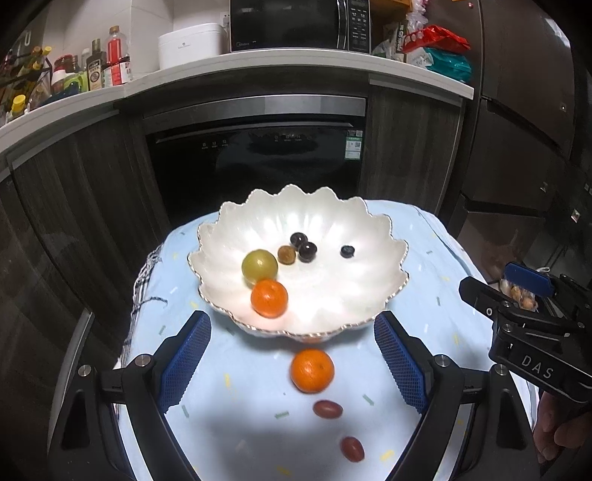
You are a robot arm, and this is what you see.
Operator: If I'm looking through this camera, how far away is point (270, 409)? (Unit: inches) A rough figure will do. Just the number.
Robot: 7
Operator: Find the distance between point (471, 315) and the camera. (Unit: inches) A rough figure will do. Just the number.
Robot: 10
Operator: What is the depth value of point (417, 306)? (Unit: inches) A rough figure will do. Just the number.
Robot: 11
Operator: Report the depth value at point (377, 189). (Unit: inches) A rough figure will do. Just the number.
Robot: 26
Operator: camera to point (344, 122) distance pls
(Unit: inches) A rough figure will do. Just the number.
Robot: 20
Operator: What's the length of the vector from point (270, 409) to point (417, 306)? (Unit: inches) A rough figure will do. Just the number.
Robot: 9
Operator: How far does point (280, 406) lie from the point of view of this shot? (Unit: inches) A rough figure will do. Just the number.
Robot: 7
